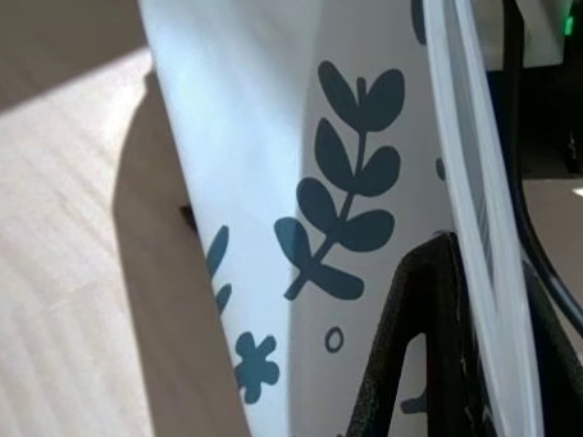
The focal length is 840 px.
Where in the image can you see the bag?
(285, 77)

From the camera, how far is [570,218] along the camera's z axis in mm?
336

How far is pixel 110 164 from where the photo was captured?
1.091 ft

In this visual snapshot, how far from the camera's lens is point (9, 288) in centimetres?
30.6

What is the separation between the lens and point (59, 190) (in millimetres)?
326

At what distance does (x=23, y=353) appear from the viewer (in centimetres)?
29.6

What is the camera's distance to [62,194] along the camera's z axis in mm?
325

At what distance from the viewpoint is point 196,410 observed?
0.29 m

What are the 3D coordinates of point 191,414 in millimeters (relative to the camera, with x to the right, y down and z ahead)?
(-35, 68, 292)

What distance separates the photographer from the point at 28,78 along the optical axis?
347 mm
